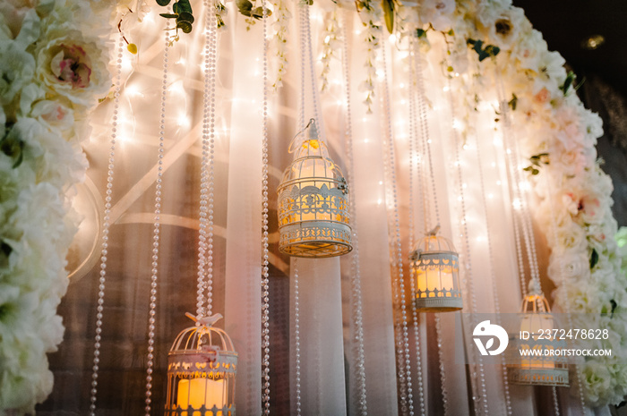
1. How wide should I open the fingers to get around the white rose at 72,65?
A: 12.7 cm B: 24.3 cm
A
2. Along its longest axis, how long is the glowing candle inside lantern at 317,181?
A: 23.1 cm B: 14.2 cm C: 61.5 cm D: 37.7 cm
B
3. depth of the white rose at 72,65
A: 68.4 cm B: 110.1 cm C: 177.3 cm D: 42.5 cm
B
